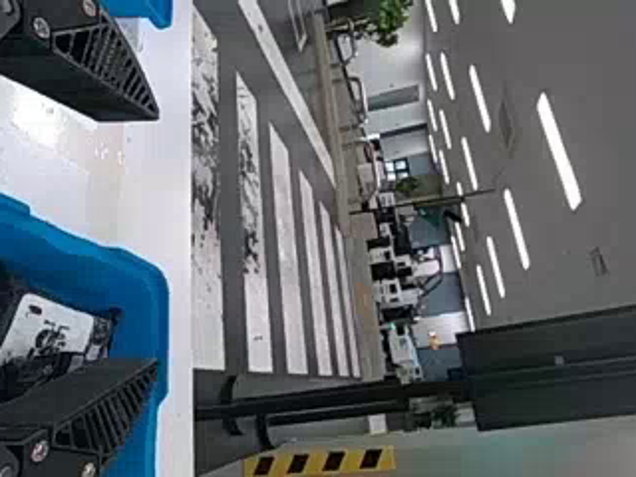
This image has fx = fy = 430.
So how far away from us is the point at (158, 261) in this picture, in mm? It's 550 mm away.
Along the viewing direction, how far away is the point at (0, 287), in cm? It's about 29.6 cm away.
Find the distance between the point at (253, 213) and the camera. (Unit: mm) About 3174 mm from the camera.
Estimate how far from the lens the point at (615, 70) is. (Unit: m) The camera is 3.120 m from the point at (615, 70).
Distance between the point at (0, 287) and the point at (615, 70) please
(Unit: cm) approx 390.0 cm
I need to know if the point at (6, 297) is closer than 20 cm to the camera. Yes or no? No.
